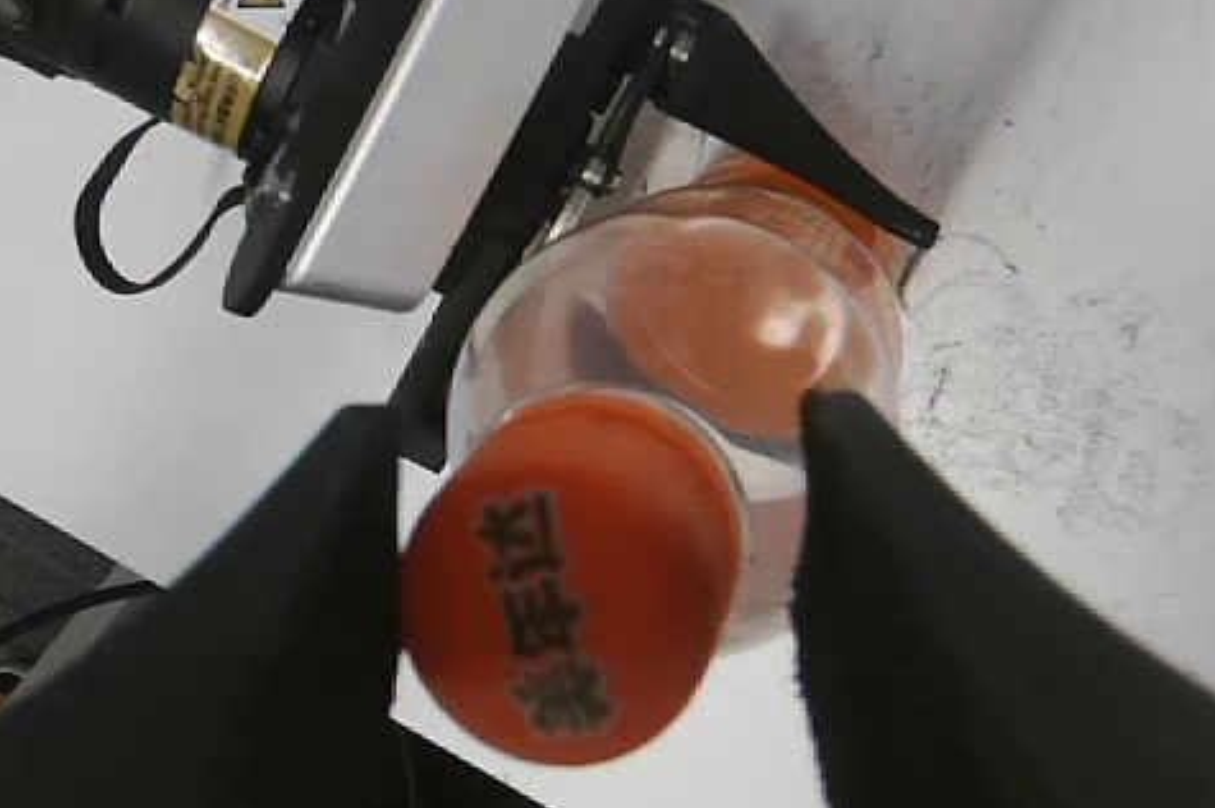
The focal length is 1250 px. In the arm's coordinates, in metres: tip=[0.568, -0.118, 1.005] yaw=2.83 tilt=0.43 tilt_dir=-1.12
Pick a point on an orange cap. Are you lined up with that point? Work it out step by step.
Orange cap: at (569, 607)
Where the gripper would land: (600, 503)
Gap right in the picture ≈ 0.004 m
Gap up in the picture ≈ -0.002 m
Picture right, in the arm's axes = (cos(yaw), sin(yaw)) = (cos(2.83), sin(2.83)) = (-0.952, 0.307)
Picture up, in the arm's axes = (-sin(yaw), cos(yaw)) = (-0.307, -0.952)
Move = gap right · picture right + gap up · picture up = 0.004 · (-0.952, 0.307) + (-0.002) · (-0.307, -0.952) = (-0.003, 0.003) m
Goal = tip + move = (0.568, -0.118) + (-0.003, 0.003) = (0.565, -0.115) m
Length of the move = √((-0.003)² + 0.003²) = 0.004 m
Lined up (within 0.02 m)? 0.004 < 0.02, so yes
